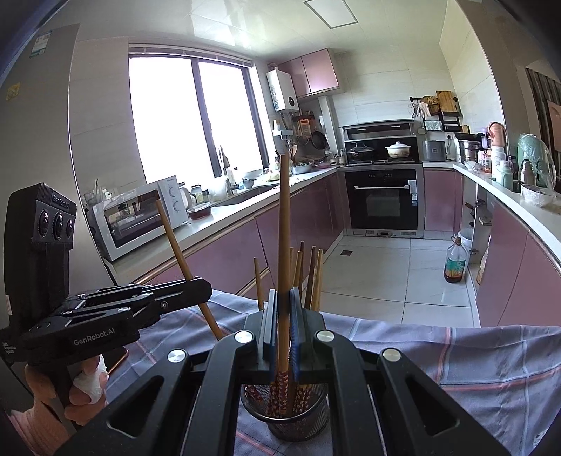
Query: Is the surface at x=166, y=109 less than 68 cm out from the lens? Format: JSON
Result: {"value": false}
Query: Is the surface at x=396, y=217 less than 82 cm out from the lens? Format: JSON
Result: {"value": false}
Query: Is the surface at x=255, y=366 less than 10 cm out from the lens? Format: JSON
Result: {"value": true}
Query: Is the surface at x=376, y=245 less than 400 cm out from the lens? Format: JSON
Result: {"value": true}
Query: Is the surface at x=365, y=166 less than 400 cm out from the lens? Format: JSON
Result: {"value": true}
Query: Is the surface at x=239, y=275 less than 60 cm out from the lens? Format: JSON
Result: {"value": false}
